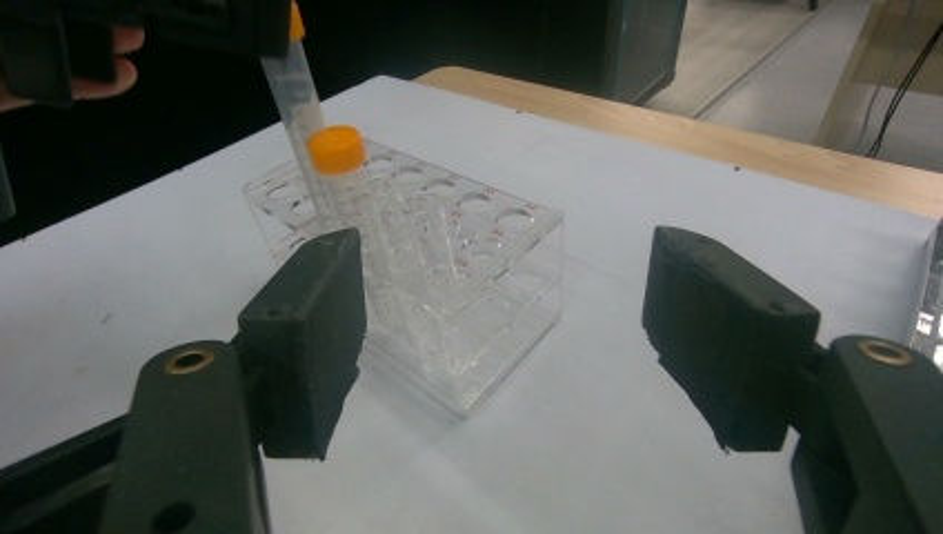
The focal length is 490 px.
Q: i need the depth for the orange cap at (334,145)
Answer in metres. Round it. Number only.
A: 0.18
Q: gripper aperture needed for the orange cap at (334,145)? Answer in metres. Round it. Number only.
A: 0.02
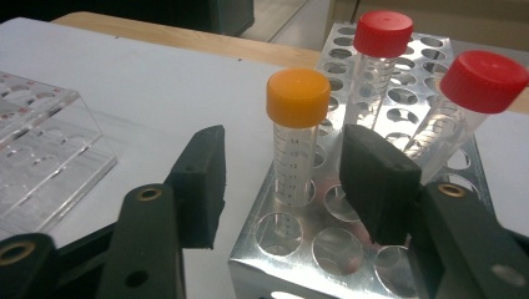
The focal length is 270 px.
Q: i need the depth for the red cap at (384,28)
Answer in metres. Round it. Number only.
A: 0.10
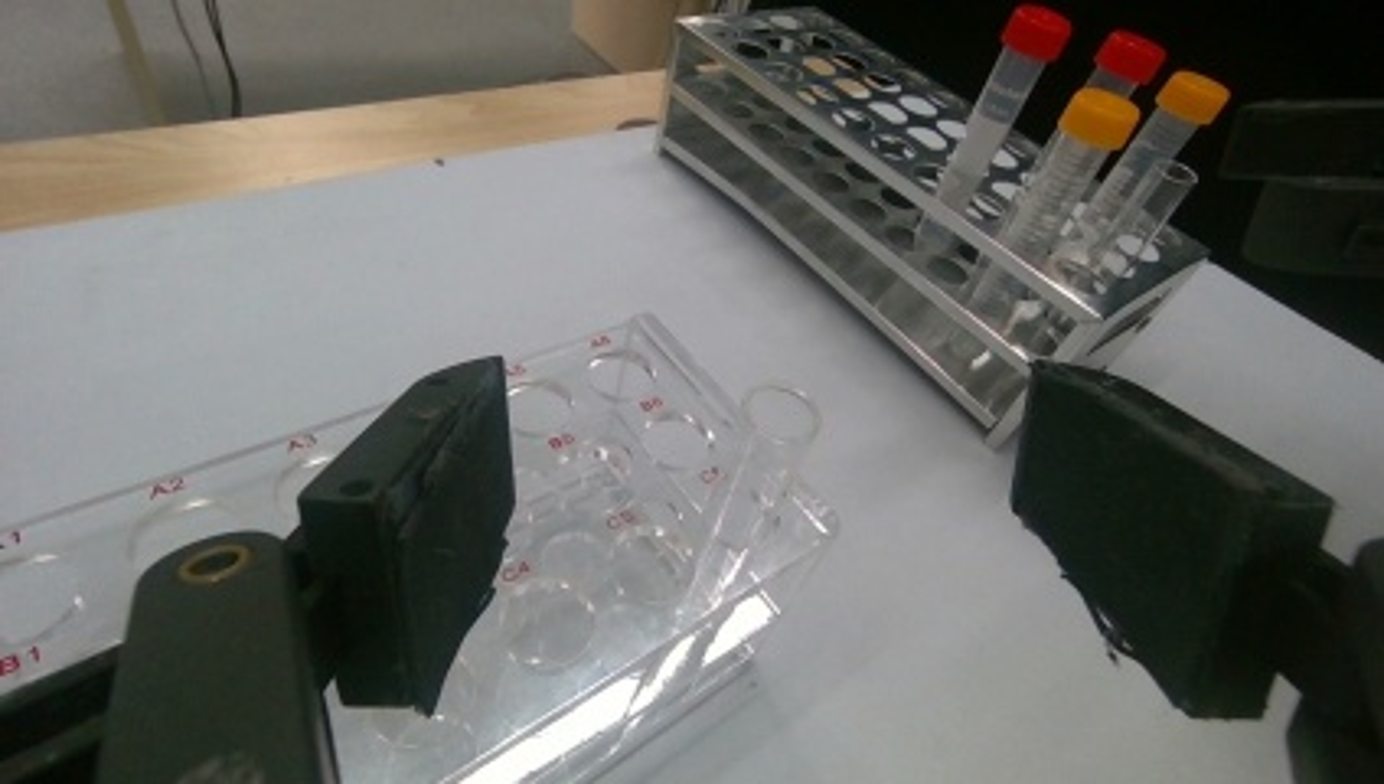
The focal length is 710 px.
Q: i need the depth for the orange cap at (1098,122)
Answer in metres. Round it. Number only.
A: 0.22
